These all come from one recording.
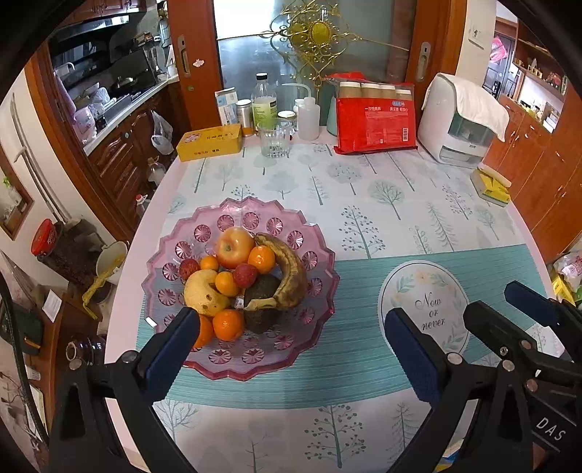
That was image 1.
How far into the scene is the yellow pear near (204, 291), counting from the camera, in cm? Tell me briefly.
Roughly 27.0 cm.
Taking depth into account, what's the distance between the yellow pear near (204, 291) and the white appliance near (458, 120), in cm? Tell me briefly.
Approximately 74.1 cm.
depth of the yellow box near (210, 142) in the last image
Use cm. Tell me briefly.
Somewhere near 52.7 cm.
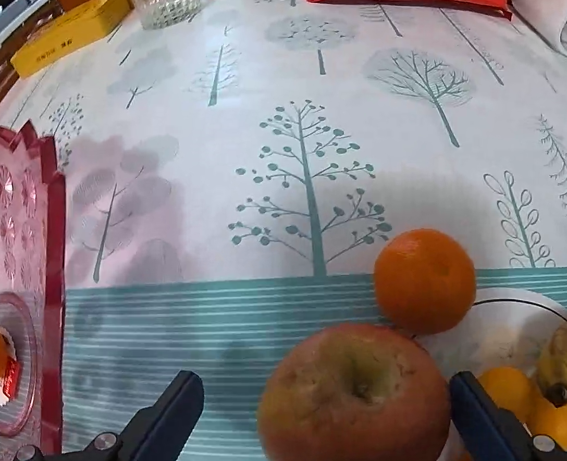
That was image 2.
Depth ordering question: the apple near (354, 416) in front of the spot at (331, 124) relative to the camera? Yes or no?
Yes
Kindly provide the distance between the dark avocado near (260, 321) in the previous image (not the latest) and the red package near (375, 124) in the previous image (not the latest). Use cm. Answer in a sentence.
It comes to 54.0 cm.
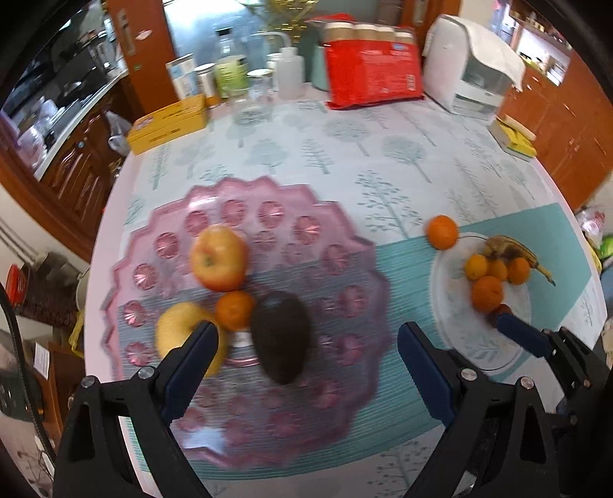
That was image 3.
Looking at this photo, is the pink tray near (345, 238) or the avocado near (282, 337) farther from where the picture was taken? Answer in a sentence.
The pink tray is the farther one.
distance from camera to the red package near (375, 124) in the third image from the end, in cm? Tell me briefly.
49.5 cm.
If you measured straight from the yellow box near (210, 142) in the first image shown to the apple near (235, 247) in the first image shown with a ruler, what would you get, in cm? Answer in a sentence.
I get 37.8 cm.
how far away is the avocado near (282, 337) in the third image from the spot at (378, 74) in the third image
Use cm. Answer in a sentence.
I'd say 51.5 cm.
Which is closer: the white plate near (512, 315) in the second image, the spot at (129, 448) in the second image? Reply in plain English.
The spot at (129, 448) in the second image, by the look of it.
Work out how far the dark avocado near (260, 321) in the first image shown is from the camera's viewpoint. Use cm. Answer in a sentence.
The camera is 27.1 cm from the dark avocado near (260, 321) in the first image shown.
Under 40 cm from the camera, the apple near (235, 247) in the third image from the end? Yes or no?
Yes
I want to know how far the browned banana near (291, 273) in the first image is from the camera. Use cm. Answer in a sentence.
The camera is 28.6 cm from the browned banana near (291, 273) in the first image.
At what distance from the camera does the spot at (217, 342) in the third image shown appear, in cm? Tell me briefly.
10.9 cm.
